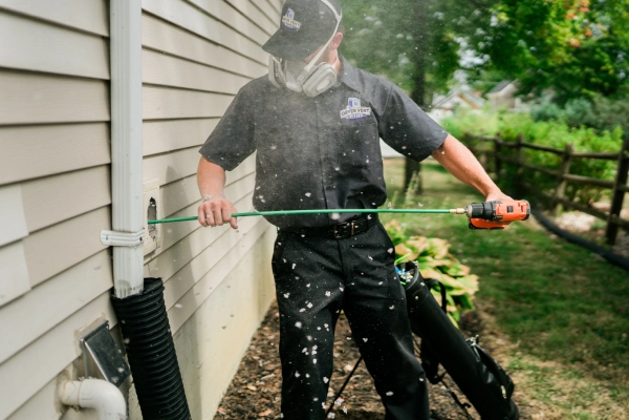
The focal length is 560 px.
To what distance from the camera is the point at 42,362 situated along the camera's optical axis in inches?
60.6

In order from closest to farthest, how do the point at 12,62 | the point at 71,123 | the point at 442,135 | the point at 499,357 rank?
the point at 12,62 < the point at 71,123 < the point at 442,135 < the point at 499,357

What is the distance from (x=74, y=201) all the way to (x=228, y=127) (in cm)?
102

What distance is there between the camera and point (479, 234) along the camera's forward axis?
28.3 feet

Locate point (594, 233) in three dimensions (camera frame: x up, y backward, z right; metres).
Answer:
(-0.35, -8.29, 4.14)

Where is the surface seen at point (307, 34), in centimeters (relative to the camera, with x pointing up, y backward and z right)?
(76, -242, -3)

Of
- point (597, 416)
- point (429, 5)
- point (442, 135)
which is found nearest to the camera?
point (442, 135)

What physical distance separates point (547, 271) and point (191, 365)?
16.5 feet

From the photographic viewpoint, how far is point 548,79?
17.8m

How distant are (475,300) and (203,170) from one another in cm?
379

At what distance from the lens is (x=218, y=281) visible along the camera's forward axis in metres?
3.44

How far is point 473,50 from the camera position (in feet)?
25.6

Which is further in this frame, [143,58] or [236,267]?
[236,267]

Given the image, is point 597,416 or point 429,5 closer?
point 597,416

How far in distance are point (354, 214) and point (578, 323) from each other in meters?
3.29

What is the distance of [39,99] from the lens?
149 cm

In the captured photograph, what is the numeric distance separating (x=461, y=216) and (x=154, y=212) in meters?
7.97

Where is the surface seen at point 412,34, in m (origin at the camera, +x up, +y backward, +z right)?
(2.36, -7.56, 1.32)

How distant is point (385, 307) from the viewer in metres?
2.63

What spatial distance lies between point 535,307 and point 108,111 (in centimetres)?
466

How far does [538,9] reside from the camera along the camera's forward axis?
7.54m

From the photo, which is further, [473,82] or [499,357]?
[473,82]

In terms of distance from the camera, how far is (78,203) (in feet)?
5.62
